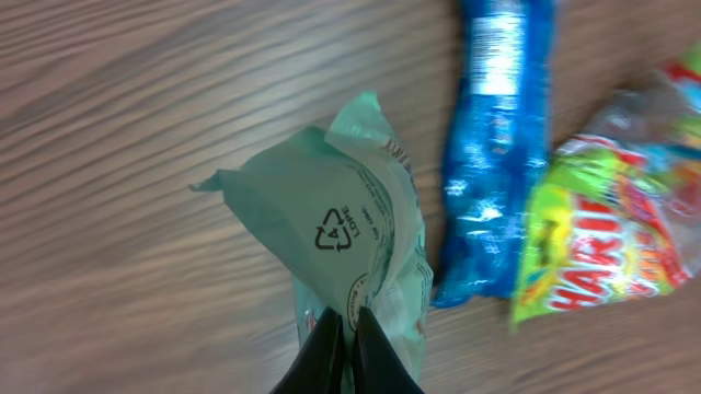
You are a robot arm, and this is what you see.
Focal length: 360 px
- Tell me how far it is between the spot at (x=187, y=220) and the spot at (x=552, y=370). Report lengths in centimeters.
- 27.0 cm.
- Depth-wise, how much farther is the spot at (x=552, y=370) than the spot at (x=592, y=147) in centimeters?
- 5.2 cm.
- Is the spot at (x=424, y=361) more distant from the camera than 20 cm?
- Yes.
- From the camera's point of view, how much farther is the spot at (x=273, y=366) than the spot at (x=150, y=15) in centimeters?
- 4.5 cm.
